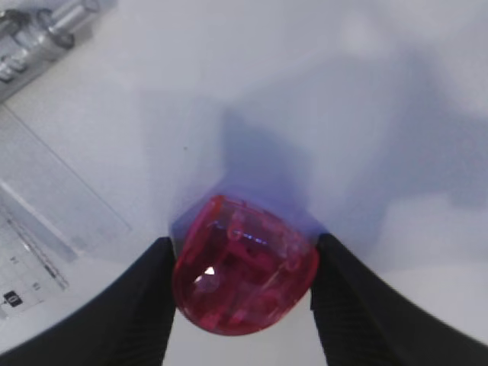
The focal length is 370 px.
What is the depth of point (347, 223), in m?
0.114
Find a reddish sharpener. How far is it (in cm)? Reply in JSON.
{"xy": [245, 268], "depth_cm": 10.4}
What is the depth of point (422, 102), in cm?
9.6
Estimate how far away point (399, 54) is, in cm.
9.2
